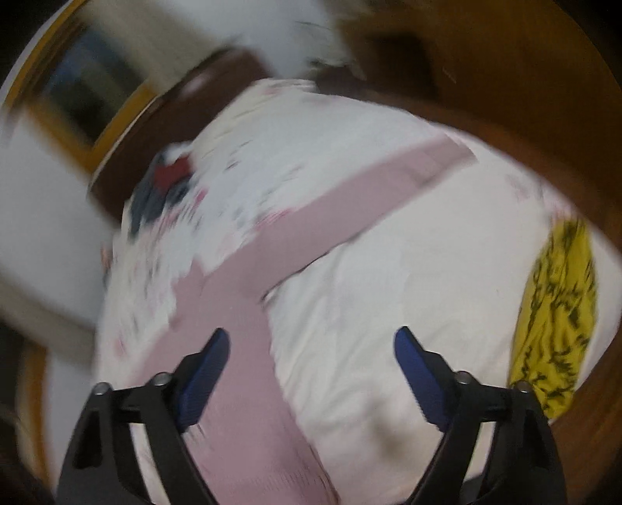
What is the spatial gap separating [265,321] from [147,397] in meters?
0.34

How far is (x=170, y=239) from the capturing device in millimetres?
874

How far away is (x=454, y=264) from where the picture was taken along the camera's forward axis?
0.27 m

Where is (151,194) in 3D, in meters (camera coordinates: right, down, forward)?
(-0.958, -0.427, 1.163)

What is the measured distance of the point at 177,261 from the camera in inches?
29.71

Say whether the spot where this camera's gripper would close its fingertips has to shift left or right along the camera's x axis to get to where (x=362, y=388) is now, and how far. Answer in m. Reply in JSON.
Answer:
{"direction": "right", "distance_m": 0.064}

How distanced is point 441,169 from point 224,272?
508 mm

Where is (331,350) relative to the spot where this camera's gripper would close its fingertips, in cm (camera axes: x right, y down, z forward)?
(2.7, 8.1, 18.1)

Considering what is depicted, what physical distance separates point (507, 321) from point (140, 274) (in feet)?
4.07

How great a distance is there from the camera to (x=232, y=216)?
64.4 cm

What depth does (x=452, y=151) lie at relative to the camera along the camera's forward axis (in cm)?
35.2

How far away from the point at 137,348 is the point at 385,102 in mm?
2109

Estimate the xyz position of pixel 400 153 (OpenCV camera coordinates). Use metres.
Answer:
(0.179, -0.221, 0.413)

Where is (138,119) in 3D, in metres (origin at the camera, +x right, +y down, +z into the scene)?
(-1.306, -1.104, 1.199)

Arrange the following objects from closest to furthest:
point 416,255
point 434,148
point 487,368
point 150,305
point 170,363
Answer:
point 487,368
point 416,255
point 434,148
point 170,363
point 150,305

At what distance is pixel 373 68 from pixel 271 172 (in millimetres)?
1650

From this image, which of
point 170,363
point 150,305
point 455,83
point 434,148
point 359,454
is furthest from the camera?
point 455,83

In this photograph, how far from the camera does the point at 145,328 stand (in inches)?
26.36

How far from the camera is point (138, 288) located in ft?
2.80

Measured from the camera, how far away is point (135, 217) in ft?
3.85

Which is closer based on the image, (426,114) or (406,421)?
(406,421)

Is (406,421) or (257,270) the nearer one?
(406,421)

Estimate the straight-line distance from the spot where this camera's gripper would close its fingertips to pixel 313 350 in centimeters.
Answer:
21.3

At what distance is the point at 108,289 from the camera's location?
111.5 cm

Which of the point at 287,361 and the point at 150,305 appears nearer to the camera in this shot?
the point at 287,361

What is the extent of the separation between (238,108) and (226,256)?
3.842ft

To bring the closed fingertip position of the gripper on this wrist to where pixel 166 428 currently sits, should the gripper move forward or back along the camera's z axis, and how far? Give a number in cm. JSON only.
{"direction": "back", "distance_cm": 8.2}
